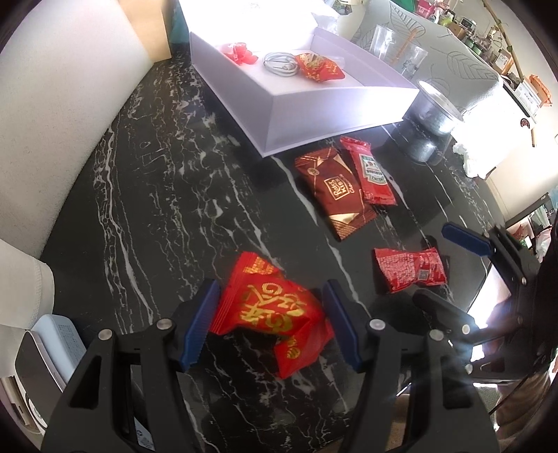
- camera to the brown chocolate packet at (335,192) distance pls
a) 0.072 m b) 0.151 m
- b
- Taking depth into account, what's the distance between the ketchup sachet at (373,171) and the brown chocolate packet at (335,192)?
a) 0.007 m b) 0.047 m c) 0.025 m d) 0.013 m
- b
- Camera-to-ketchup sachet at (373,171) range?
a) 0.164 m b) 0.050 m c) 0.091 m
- a
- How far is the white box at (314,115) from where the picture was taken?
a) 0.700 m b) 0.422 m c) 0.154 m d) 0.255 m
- c
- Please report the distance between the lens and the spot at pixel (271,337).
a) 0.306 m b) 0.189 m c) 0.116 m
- c
